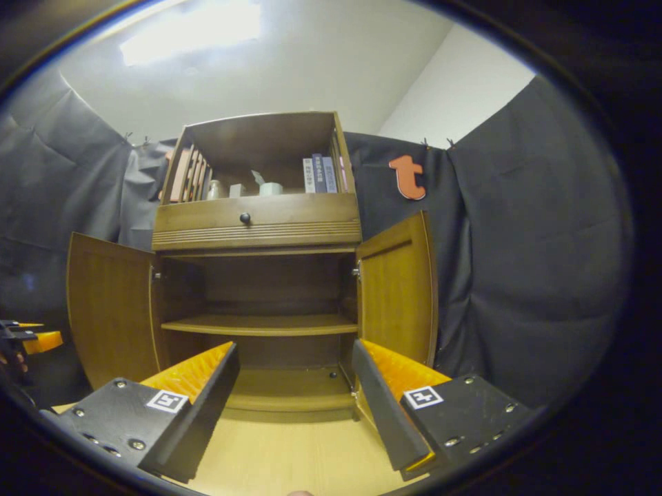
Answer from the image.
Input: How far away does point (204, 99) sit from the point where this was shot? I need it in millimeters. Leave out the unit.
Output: 1431
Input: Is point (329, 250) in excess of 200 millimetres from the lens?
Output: Yes
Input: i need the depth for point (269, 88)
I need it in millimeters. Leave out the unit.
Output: 1542
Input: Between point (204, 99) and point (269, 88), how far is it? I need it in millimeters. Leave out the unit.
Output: 657
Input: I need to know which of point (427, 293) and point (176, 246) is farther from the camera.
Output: point (176, 246)
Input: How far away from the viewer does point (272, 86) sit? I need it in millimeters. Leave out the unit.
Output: 1526
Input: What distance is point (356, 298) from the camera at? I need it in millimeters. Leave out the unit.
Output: 588
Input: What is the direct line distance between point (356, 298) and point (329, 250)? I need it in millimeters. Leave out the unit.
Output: 176
